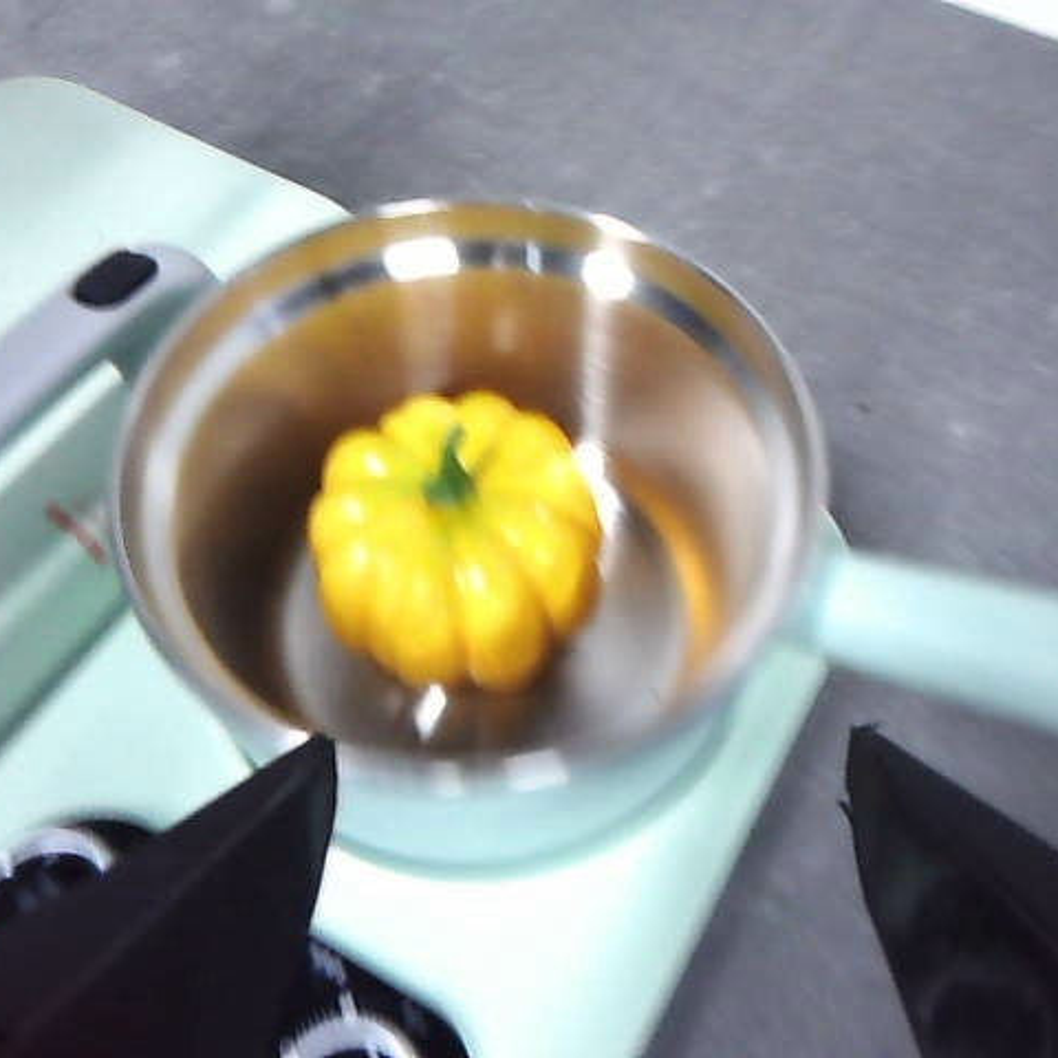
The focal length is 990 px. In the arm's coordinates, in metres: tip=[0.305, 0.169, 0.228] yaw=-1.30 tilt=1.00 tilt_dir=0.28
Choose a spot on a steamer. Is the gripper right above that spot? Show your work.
Steamer: at (505, 803)
Going straight down, the gripper lands at: (591, 1001)
Offset right in the image ~ -0.016 m
Offset up in the image ~ 0.020 m
Image right, in the arm's axes = (cos(yaw), sin(yaw)) = (cos(-1.30), sin(-1.30)) = (0.267, -0.964)
Image up, in the arm's axes = (-sin(yaw), cos(yaw)) = (0.964, 0.267)
Move = offset right * image right + offset up * image up = -0.016 * (0.267, -0.964) + 0.020 * (0.964, 0.267) = (0.015, 0.021) m
Target = tip + move = (0.305, 0.169) + (0.015, 0.021) = (0.320, 0.190) m
Length of the move = sqrt(0.015**2 + 0.021**2) = 0.026 m
Lined up (within 0.02 m)? 0.026 >= 0.02, so no
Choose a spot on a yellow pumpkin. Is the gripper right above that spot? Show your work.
Yellow pumpkin: at (455, 534)
Going straight down, the gripper lands at: (591, 1001)
Offset right in the image ~ -0.034 m
Offset up in the image ~ 0.097 m
Image right, in the arm's axes = (cos(yaw), sin(yaw)) = (cos(-1.30), sin(-1.30)) = (0.267, -0.964)
Image up, in the arm's axes = (-sin(yaw), cos(yaw)) = (0.964, 0.267)
Move = offset right * image right + offset up * image up = -0.034 * (0.267, -0.964) + 0.097 * (0.964, 0.267) = (0.084, 0.059) m
Target = tip + move = (0.305, 0.169) + (0.084, 0.059) = (0.389, 0.228) m
Length of the move = sqrt(0.084**2 + 0.059**2) = 0.103 m
Lined up (within 0.02 m)? 0.103 >= 0.02, so no
